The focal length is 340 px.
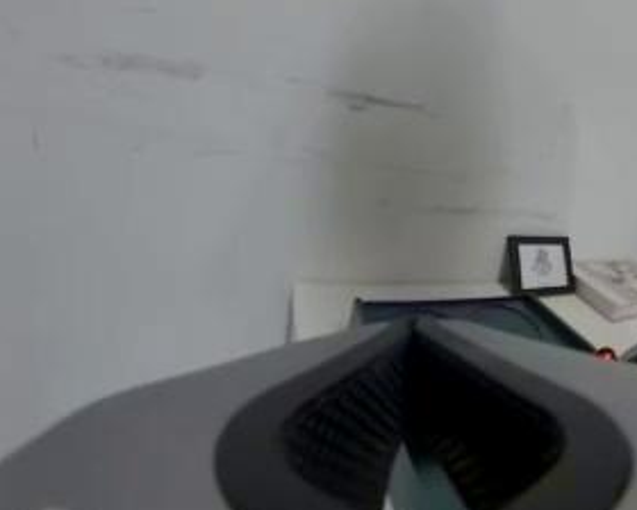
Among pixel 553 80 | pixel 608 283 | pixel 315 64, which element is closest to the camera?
pixel 315 64

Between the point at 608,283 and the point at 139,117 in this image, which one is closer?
the point at 139,117

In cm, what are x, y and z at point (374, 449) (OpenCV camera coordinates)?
(1.3, 5.4, 9.4)

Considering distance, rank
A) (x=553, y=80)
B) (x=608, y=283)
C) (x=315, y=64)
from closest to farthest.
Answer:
1. (x=315, y=64)
2. (x=553, y=80)
3. (x=608, y=283)

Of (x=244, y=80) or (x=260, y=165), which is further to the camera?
(x=260, y=165)

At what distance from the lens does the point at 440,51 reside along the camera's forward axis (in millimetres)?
398

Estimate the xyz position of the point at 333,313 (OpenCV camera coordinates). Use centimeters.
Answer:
(1.9, 7.9, 48.0)

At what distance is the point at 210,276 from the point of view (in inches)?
20.09

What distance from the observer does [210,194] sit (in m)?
0.458

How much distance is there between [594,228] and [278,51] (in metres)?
0.689

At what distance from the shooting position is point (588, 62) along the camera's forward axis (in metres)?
0.416

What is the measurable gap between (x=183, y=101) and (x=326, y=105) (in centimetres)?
18.4

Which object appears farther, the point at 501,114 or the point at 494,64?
the point at 501,114

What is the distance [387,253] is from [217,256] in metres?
0.249

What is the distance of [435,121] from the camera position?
444 millimetres

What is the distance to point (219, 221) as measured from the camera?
0.476m

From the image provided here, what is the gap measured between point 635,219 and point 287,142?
2.558ft

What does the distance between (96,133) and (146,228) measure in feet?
0.461

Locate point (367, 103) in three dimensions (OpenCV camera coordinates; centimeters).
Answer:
(6.1, -20.0, 42.4)

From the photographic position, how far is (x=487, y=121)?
1.480ft

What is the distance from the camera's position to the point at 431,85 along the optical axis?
16.50 inches

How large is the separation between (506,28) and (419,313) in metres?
0.433

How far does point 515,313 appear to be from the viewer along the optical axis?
0.384 m
